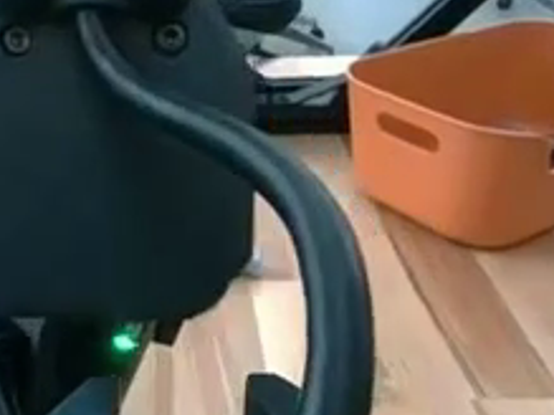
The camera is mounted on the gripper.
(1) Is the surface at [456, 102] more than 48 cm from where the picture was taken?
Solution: yes
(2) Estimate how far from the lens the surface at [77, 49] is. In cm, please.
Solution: Maybe 14.3 cm.
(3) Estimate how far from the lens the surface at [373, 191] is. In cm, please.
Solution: Somewhere near 54.1 cm.
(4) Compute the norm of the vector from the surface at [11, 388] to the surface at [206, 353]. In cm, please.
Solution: Around 22.7 cm.
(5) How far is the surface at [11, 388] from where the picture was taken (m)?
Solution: It's roughly 0.178 m from the lens.
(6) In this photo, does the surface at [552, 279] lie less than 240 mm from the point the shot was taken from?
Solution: no
